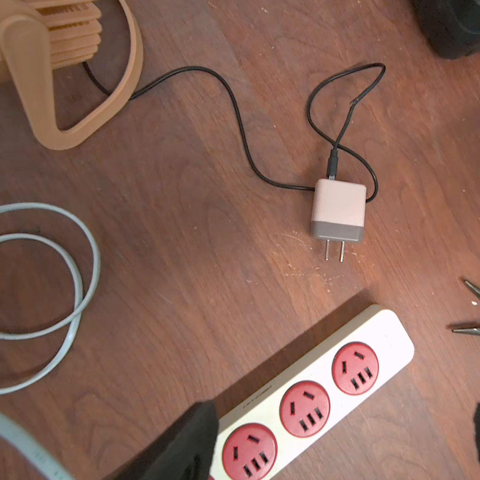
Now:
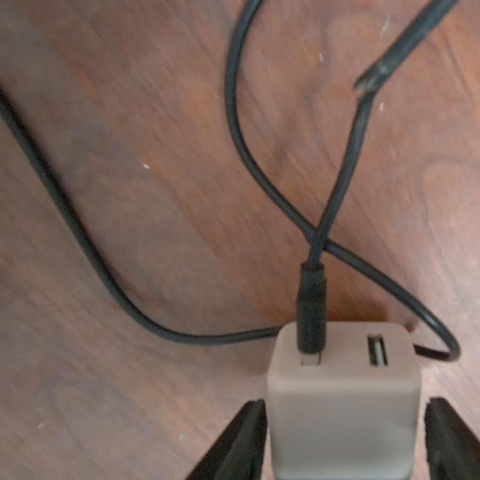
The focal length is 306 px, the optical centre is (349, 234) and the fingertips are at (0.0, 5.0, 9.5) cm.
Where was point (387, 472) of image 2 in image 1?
[355, 222]
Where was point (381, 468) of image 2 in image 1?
[352, 220]
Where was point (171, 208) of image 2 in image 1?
[279, 141]
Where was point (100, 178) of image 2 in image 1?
[257, 127]
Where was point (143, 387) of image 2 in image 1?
[250, 212]
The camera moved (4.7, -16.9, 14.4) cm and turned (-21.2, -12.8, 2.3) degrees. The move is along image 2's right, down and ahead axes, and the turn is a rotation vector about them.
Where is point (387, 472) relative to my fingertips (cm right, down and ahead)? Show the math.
In image 1: (355, 222)
Lens distortion: small
Without the rotation = (355, 222) rotated by (21.2, 12.8, -2.3) degrees = (426, 97)
Disparity in y = 97 − 472 = -375 px
Pixels from centre = 97 − 234 = -137 px
Depth = (focal length × move down − pixels from centre × move ahead) / disparity = (306 × (-16.9) − (-137) × 14.4) / (-375) = (-5171.4 − (-1972.8)) / (-375) = -3198.6 / (-375) = 8.5 cm
Right of the camera ≈ 1.1 cm
Down from the camera ≈ 6.2 cm
From the fingertips = (right, down, depth) − fingertips = (1.1, 6.2, 8.5) − (0.0, 5.0, 9.5) = (1.1, 1.2, -1.0) cm
Would closing now pinch that exact spot? yes
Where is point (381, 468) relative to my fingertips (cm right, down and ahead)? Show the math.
In image 1: (352, 220)
Lens distortion: small
Without the rotation = (352, 220) rotated by (21.2, 12.8, -2.3) degrees = (423, 95)
Disparity in y = 95 − 468 = -373 px
Pixels from centre = 95 − 234 = -139 px
Depth = (focal length × move down − pixels from centre × move ahead) / disparity = (306 × (-16.9) − (-139) × 14.4) / (-373) = (-5171.4 − (-2001.6)) / (-373) = -3169.8 / (-373) = 8.5 cm
Right of the camera ≈ 0.9 cm
Down from the camera ≈ 6.1 cm
From the fingertips = (right, down, depth) − fingertips = (0.9, 6.1, 8.5) − (0.0, 5.0, 9.5) = (0.9, 1.1, -1.0) cm
Would closing now pinch that exact spot? yes
